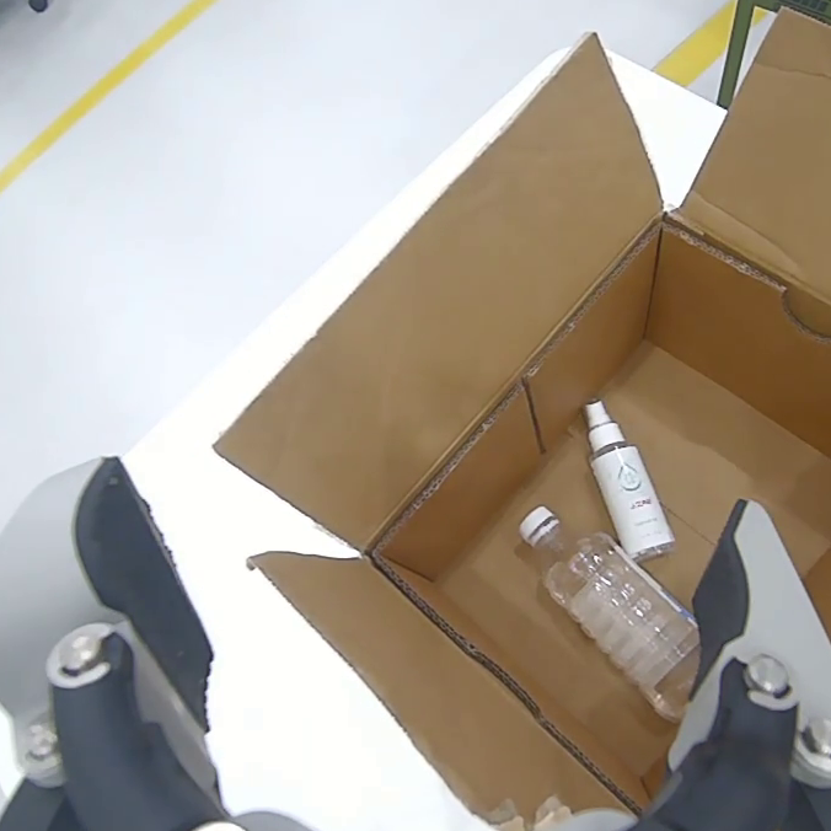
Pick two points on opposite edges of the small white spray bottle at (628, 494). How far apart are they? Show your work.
True size ≈ 13.6 cm
Endpoints: (590, 402), (653, 555)
Size in pixels = √((653 − 590)² + (555 − 402)²) = 165 px
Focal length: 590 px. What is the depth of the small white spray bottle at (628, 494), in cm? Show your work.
Distance = focal length × true size / size in pixels = 590 × 13.6 / 165 = 48.6 cm
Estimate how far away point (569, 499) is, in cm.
50.7
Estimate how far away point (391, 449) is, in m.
0.350
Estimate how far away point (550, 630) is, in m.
0.482
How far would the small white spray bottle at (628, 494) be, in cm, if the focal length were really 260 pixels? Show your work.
Distance = focal length × true size / size in pixels = 260 × 13.6 / 165 = 21.4 cm
